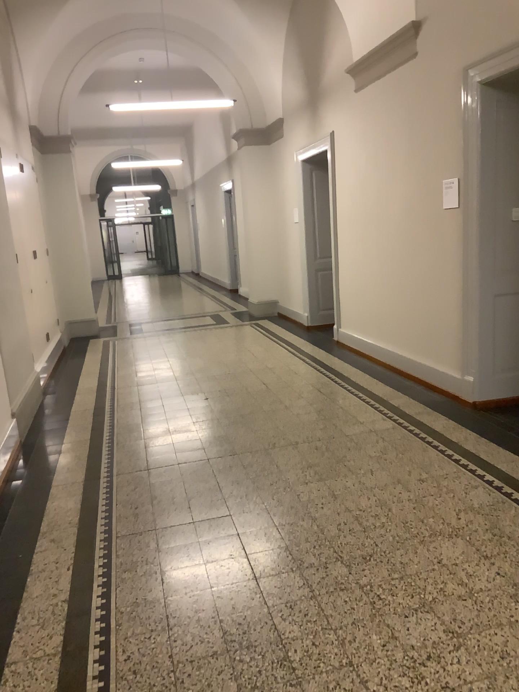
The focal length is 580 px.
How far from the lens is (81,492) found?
348 cm

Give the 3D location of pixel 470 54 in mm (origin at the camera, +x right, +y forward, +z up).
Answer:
(1499, 4074, 2010)

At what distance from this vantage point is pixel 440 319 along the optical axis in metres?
4.83

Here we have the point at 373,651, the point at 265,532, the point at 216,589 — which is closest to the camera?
the point at 373,651

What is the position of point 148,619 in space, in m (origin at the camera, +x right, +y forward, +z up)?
(-0.44, 2.30, -1.12)

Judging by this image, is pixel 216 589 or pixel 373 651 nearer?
pixel 373 651

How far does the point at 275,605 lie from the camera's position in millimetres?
2326

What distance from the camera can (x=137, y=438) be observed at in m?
4.30

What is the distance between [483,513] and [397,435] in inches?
44.6

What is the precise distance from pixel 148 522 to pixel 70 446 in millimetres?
1425

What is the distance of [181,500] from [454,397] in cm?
251

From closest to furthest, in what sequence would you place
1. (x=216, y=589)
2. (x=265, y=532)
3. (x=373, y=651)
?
(x=373, y=651) < (x=216, y=589) < (x=265, y=532)

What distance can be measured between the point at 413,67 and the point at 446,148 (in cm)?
83

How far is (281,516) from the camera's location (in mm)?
3033

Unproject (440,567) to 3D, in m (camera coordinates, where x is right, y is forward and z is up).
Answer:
(0.79, 2.49, -0.99)

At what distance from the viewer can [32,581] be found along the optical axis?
8.60 ft

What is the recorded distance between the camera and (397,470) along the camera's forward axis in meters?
3.47

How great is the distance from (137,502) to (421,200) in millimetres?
3307

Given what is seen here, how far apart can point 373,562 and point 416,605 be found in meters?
0.32

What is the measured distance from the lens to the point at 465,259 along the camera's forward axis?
14.0 feet

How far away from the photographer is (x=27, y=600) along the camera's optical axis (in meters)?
2.48

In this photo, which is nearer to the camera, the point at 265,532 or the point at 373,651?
the point at 373,651

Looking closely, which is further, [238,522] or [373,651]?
[238,522]
